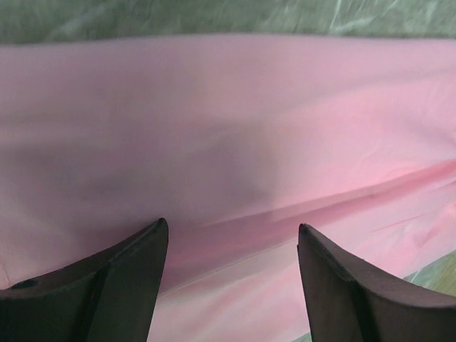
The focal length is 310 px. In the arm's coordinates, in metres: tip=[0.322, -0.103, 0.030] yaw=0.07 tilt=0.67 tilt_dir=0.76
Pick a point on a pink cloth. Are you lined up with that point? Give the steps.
Pink cloth: pixel (240, 138)
Where the gripper would land if lowered straight down: (213, 210)
Error right in the image ~ 0.016 m
Error up in the image ~ 0.037 m
Image right, in the arm's axes = (cos(yaw), sin(yaw)) = (cos(0.07), sin(0.07)) = (0.998, 0.070)
Image up, in the arm's axes = (-sin(yaw), cos(yaw)) = (-0.070, 0.998)
Move = error right * image right + error up * image up = 0.016 * (0.998, 0.070) + 0.037 * (-0.070, 0.998) = (0.013, 0.038) m
New position = tip + move = (0.322, -0.103) + (0.013, 0.038) = (0.335, -0.065) m
Length of the move = sqrt(0.013**2 + 0.038**2) = 0.040 m
Lined up (within 0.02 m)? 0.040 >= 0.02, so no
